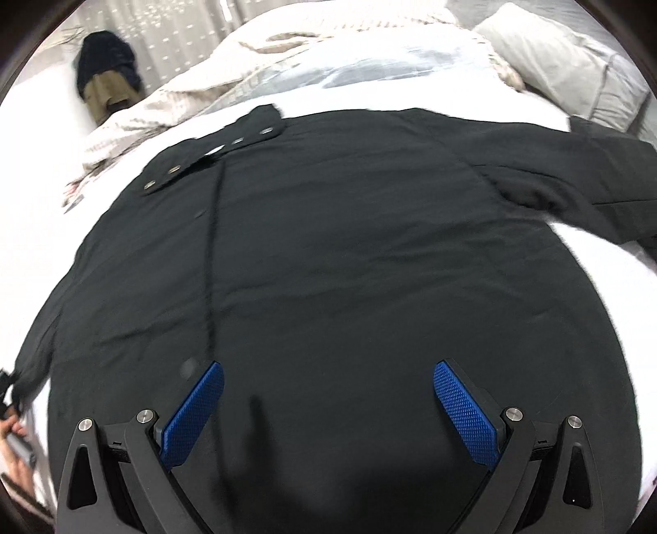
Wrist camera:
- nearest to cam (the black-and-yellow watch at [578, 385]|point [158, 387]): Not found
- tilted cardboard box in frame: No
